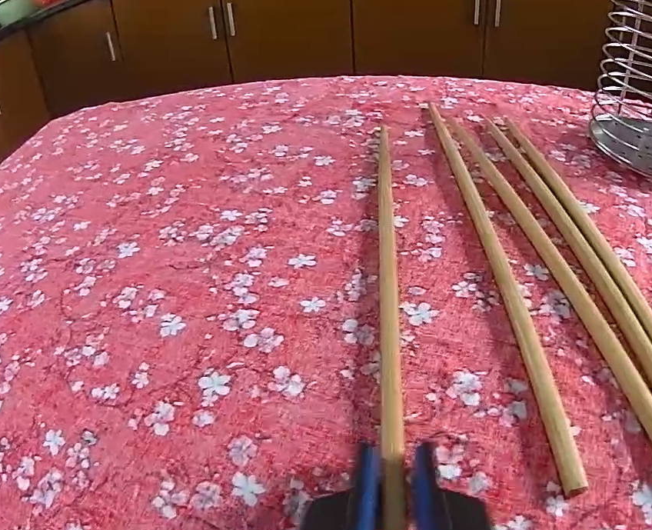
farther target (the spot at (x=194, y=203), the spot at (x=270, y=378)) ... spot at (x=194, y=203)
spatial distance the spot at (x=71, y=352) to the spot at (x=270, y=378) (mm) ... 89
larger camera distance the spot at (x=412, y=33) or the spot at (x=71, y=352) ... spot at (x=412, y=33)
the spot at (x=237, y=511) range from camera (mm) ... 117
dist the spot at (x=194, y=203) to the spot at (x=381, y=274) (mm) ... 118
measured depth of the spot at (x=381, y=274) (mm) ... 179
the spot at (x=61, y=265) depth estimate (mm) ... 220
3D dist the spot at (x=412, y=33) to the spot at (x=237, y=511) (mm) ... 1364
